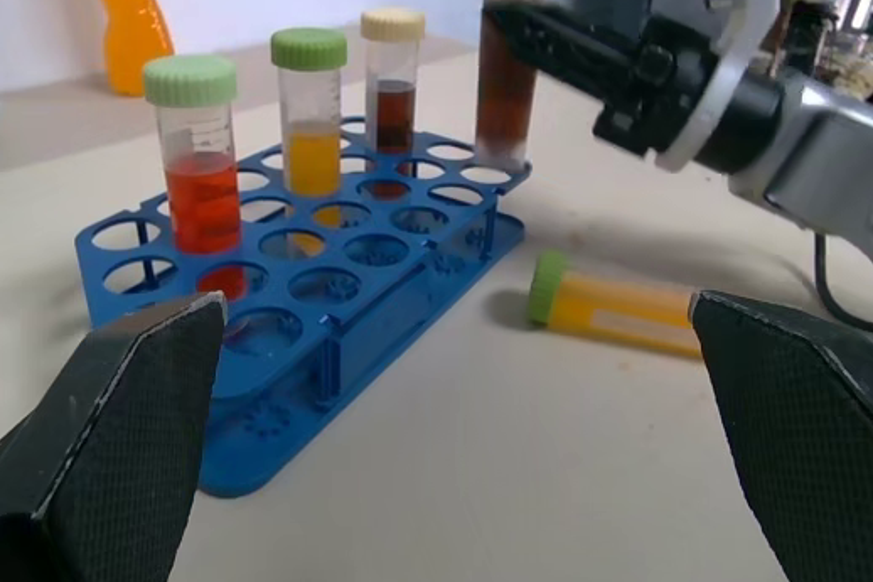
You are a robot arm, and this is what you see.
**Question:** Is the gripper opening of 70 millimetres too narrow to fit around the green cap at x=179, y=81? True or false?
**Answer:** false

**Question:** Assuming the camera doesn't move, which way should the smaller yellow tube be pushed sideways so it sits in the horizontal centre of the image?
**Answer:** left

**Question:** Horizontal direction for moving the smaller yellow tube to the green cap at x=179, y=81? (left/right)
**Answer:** left

